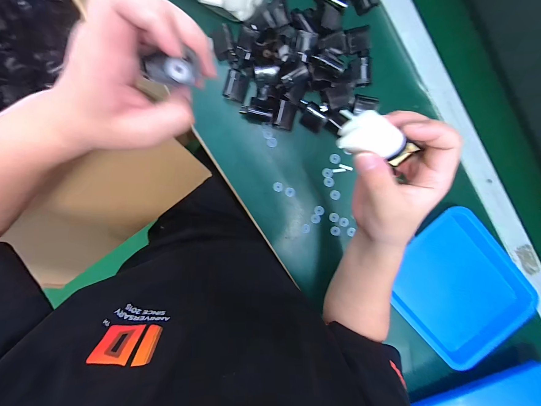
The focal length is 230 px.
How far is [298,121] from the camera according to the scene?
41.5cm

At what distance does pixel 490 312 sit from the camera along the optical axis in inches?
19.84

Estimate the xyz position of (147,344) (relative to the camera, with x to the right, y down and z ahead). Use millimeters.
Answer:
(-109, 126, 206)

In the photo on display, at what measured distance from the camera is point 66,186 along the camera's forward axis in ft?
1.13

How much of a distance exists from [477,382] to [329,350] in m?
0.61

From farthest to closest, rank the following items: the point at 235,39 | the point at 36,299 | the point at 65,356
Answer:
the point at 235,39 > the point at 36,299 > the point at 65,356

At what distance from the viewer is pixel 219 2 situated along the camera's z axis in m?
0.35

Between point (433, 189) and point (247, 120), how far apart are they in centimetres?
31.7

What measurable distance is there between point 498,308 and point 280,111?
0.61m

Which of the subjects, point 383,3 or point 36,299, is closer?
point 36,299

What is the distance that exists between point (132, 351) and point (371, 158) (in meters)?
0.26

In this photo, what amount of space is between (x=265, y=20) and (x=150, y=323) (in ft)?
1.48

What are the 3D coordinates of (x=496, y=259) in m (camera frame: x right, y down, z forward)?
(0.445, 0.111, 0.454)

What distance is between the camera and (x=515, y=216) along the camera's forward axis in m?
0.45

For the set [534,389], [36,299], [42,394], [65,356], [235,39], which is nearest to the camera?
[42,394]

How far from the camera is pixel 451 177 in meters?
0.20

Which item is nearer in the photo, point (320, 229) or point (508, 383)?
point (320, 229)

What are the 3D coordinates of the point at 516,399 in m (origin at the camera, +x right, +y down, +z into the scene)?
(0.557, 0.445, 0.523)

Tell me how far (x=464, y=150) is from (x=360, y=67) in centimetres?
26.3

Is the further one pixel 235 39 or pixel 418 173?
pixel 235 39

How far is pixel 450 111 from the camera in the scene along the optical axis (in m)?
0.44

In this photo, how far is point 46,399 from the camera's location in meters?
0.15

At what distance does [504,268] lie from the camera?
1.495 feet
